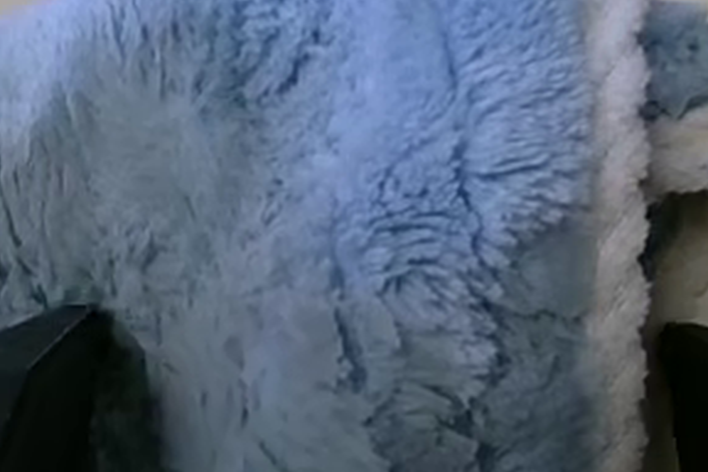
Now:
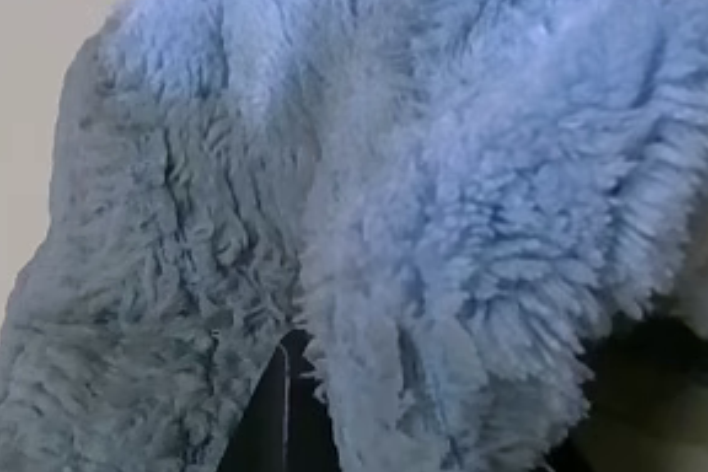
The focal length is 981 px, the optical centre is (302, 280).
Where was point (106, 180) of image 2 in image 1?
moved
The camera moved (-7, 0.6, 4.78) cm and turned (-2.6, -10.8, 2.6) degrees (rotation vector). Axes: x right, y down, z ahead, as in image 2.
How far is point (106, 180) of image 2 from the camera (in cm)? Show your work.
In image 1: it moved, so can't triangulate
Depth by eye ≈ 13.3 cm
